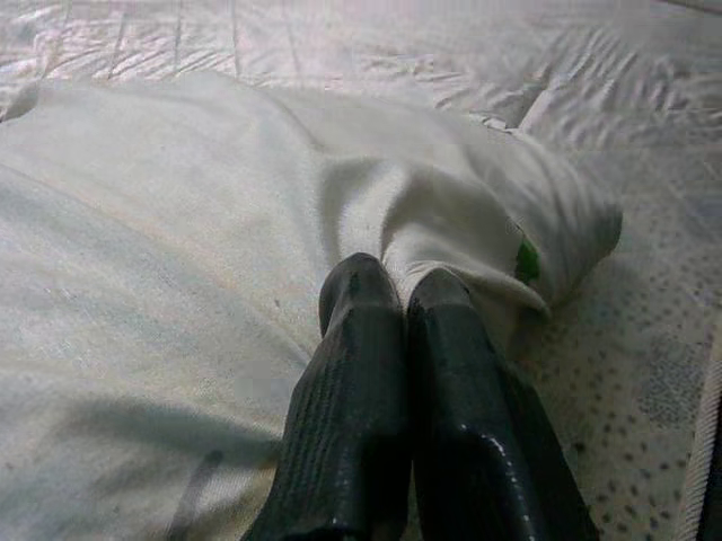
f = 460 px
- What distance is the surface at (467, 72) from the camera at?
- 77.2 centimetres
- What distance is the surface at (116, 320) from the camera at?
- 9.9 centimetres
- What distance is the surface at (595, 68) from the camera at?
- 81.2 centimetres
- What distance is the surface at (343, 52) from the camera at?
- 77.8 centimetres
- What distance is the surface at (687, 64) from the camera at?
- 83.6 centimetres
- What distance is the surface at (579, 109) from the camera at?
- 73.1 centimetres
